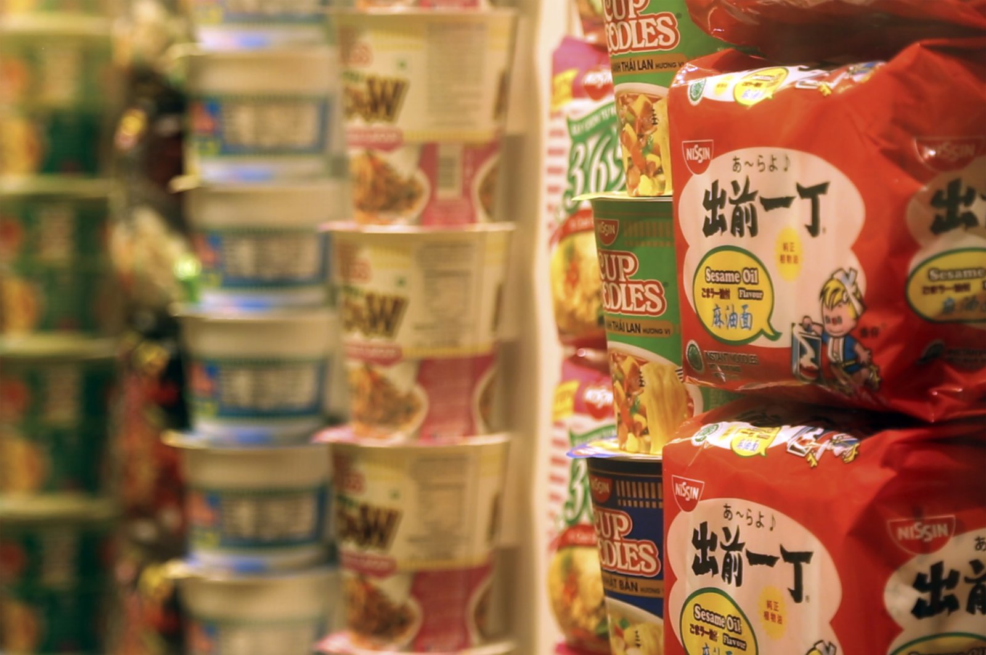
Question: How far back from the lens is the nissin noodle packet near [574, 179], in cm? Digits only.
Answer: 92.6

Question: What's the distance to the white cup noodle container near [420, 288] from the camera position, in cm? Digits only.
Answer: 103.7

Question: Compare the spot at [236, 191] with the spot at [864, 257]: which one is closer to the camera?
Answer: spot at [864, 257]

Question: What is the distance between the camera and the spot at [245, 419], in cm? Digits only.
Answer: 117.7

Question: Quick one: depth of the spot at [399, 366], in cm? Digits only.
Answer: 105.0

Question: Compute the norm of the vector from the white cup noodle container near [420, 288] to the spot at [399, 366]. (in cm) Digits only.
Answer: 4.3

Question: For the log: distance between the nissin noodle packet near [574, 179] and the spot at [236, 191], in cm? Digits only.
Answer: 29.7

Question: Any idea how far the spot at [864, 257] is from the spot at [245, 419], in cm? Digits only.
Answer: 57.1

